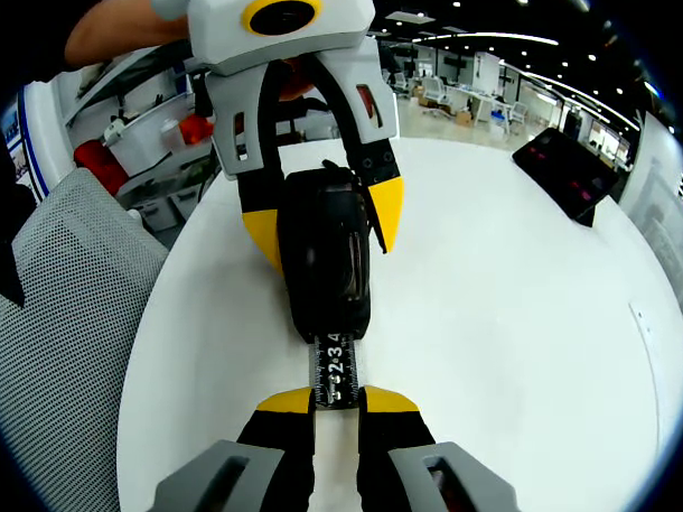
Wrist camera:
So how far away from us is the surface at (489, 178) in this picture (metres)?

0.304

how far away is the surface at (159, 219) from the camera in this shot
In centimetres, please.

121.3

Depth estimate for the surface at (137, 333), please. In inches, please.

5.8

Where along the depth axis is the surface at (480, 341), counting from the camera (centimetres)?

13.7

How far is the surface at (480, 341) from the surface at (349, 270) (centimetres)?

11.0

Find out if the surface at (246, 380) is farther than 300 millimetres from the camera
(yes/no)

No

